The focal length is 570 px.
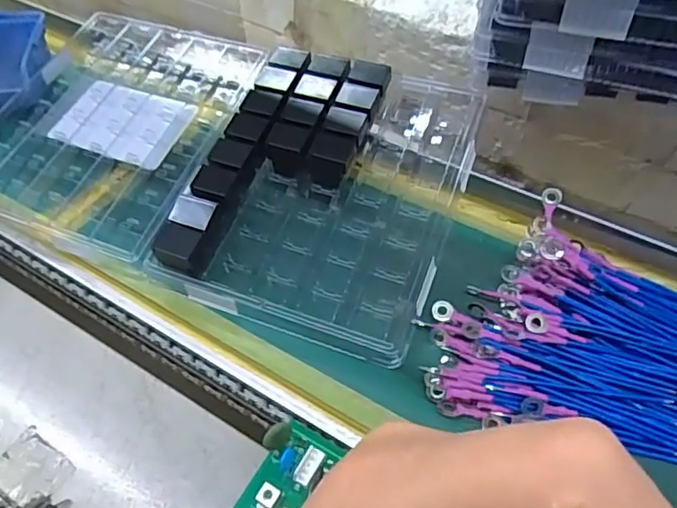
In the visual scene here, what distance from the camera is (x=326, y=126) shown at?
1.293 feet

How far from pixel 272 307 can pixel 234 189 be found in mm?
87

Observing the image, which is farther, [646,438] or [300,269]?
[300,269]

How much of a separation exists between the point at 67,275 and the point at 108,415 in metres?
0.121

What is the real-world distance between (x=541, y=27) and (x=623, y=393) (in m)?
0.212

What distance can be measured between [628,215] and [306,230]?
11.01 inches

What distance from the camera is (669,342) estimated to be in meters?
0.338

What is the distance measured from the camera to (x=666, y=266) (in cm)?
36.3

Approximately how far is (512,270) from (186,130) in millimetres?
264

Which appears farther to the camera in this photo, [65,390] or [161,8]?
[161,8]

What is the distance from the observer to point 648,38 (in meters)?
0.321

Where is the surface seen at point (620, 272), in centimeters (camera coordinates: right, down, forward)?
(18.1, 1.2, 37.4)

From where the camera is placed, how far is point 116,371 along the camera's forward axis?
465 mm

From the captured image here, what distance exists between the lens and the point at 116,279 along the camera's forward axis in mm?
377

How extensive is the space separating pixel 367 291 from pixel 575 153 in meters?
0.227

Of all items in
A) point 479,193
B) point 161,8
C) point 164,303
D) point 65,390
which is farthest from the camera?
point 161,8

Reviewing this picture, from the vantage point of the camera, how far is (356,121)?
39.6 centimetres

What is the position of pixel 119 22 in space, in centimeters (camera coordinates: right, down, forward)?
(-19.1, -20.2, 49.7)

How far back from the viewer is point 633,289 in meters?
0.360

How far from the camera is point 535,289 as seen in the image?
1.191 feet

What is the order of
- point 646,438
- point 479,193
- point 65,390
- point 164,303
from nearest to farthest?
point 646,438, point 164,303, point 479,193, point 65,390

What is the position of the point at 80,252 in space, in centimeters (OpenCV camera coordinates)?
(-17.3, -0.1, 38.1)

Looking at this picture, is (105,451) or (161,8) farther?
(161,8)
